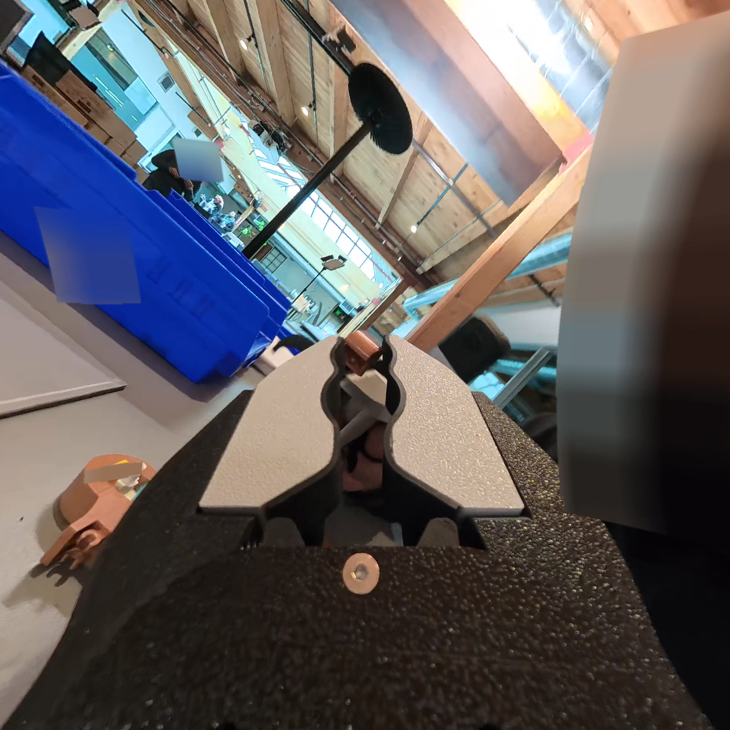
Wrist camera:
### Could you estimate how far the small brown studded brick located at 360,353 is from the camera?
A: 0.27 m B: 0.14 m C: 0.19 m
B

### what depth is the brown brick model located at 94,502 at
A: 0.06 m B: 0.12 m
B

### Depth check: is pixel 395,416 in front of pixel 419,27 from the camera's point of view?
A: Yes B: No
A

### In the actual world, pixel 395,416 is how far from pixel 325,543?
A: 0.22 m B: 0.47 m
A

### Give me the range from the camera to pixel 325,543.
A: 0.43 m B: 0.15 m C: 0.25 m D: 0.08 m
C

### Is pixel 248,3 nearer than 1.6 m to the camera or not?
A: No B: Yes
A

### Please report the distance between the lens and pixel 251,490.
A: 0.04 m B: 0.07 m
B

